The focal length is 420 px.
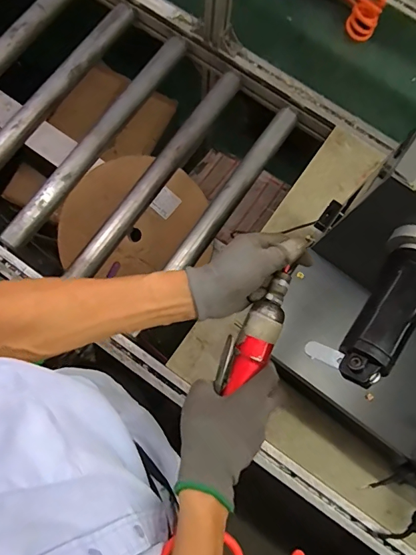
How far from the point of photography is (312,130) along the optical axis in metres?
0.90

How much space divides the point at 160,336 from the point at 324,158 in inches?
33.09

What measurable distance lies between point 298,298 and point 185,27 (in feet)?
2.14

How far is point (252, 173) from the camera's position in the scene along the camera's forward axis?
2.851 ft

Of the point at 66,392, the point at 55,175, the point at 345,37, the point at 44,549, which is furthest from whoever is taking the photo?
the point at 345,37

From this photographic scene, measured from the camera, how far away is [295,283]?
740 millimetres

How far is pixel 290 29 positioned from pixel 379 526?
1002 mm

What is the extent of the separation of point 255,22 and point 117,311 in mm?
822

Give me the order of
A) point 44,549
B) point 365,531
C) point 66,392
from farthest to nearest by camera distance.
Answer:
point 365,531
point 66,392
point 44,549

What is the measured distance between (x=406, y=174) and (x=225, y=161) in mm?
968

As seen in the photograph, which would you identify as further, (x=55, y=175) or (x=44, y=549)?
(x=55, y=175)

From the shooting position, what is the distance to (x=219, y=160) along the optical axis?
1300 mm

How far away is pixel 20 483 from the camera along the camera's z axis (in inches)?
10.32

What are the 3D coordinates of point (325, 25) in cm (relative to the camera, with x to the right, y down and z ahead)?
(26.2, -56.3, 92.1)

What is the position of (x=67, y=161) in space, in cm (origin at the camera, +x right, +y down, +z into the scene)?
(-28.8, -23.9, 84.7)

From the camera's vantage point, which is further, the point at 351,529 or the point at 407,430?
the point at 351,529

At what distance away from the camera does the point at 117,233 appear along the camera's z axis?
829 millimetres

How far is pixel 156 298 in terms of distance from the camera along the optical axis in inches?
16.92

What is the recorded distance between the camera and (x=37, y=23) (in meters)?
0.93

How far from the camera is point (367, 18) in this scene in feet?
2.96

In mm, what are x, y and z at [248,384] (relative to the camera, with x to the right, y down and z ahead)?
(43, 113, 441)

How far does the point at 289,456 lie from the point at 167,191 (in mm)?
639

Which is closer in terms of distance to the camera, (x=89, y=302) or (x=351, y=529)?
(x=89, y=302)
